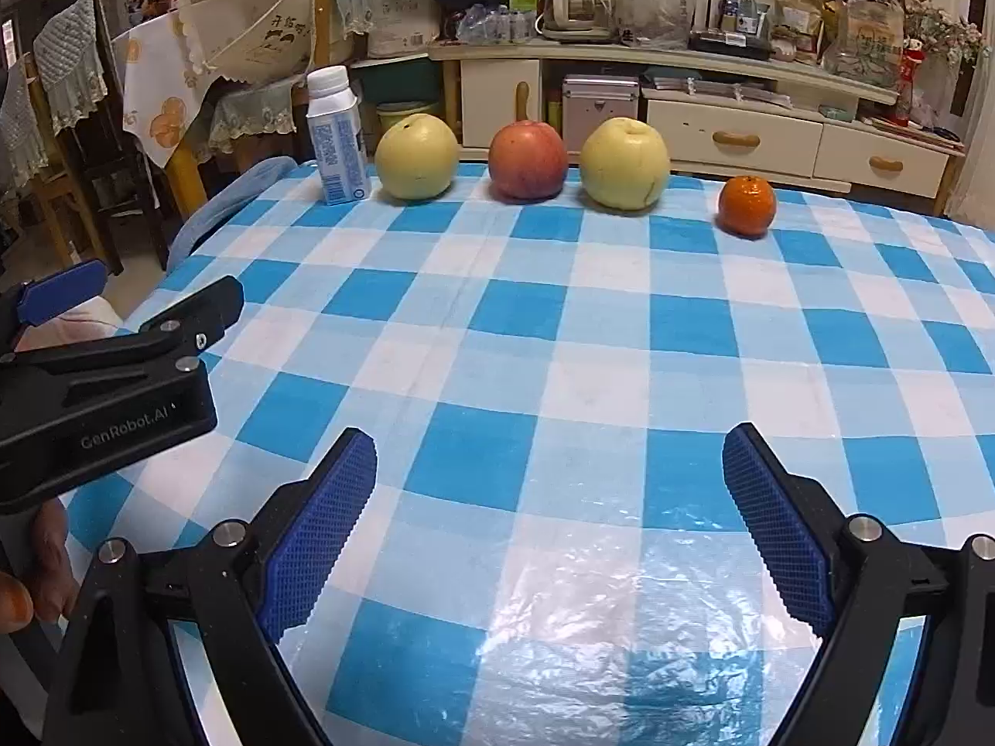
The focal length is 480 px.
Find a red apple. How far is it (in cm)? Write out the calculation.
Pixel: (526, 153)
Edges: (528, 120), (528, 200)
Apparent span = 200 - 120 = 80 px
Physical span ≈ 7.2 cm
Depth = focal length * physical span / apparent span = 480 * 7.2 / 80 = 43.2 cm
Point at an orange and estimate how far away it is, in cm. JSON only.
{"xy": [745, 202], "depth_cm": 36.6}
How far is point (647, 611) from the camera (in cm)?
16.1
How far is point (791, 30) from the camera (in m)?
1.22
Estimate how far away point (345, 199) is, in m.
0.44
